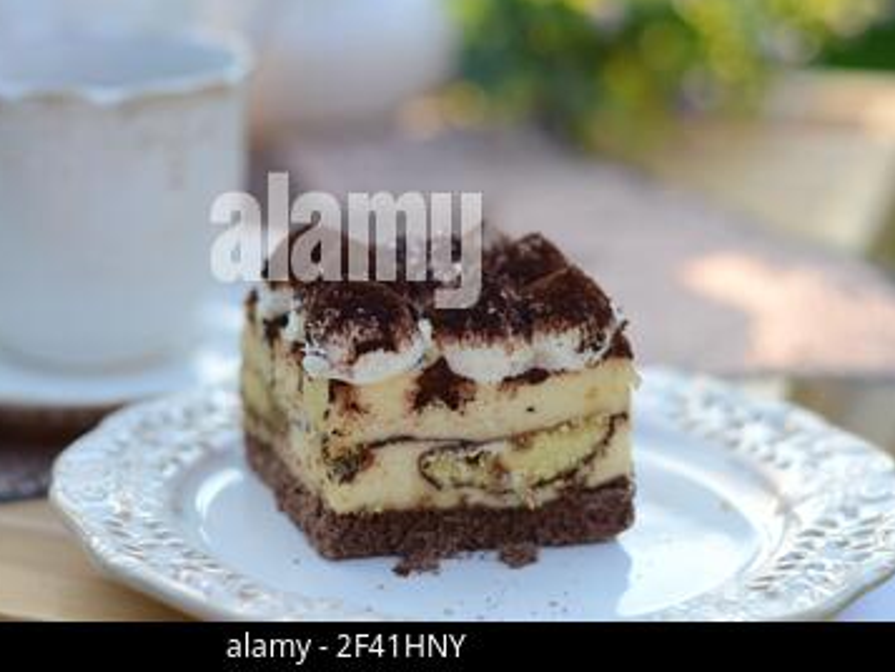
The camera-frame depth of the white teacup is 0.690m.
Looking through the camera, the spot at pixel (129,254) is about 0.703m away.
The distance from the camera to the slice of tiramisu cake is 0.605m.
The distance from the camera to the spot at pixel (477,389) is 0.605m.
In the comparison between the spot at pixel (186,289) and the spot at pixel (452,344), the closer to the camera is the spot at pixel (452,344).
